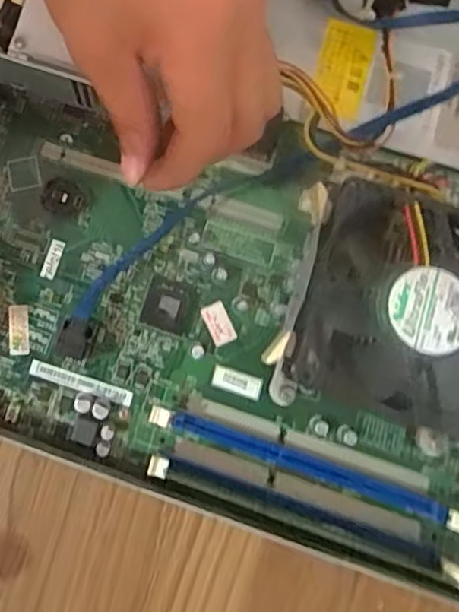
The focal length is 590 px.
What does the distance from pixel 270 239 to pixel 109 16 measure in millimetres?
167

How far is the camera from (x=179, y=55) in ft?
0.606

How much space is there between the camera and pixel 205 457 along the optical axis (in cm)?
32.0

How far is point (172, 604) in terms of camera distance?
1.073ft

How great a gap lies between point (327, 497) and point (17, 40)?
263 mm

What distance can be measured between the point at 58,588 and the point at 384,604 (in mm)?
158

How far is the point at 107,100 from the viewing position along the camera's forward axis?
0.210 m

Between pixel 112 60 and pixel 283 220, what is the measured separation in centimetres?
15.3

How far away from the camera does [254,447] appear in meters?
0.317

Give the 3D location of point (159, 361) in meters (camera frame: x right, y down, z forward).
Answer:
(-0.038, 0.026, 0.316)

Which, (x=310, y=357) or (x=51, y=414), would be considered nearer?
(x=310, y=357)

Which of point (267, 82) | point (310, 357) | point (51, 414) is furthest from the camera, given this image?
point (51, 414)

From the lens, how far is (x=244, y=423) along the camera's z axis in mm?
322

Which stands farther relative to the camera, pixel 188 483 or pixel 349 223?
pixel 188 483

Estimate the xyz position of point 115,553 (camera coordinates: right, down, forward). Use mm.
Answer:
(-59, 118, 321)

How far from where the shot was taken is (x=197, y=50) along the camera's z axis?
7.19 inches

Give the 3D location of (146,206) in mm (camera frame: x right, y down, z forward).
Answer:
(-45, -55, 316)

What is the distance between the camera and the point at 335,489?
0.327 metres

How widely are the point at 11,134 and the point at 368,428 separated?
9.49 inches

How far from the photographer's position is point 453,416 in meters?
0.275

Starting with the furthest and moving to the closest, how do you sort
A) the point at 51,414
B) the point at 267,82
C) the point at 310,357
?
the point at 51,414
the point at 310,357
the point at 267,82

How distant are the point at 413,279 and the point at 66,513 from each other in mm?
201
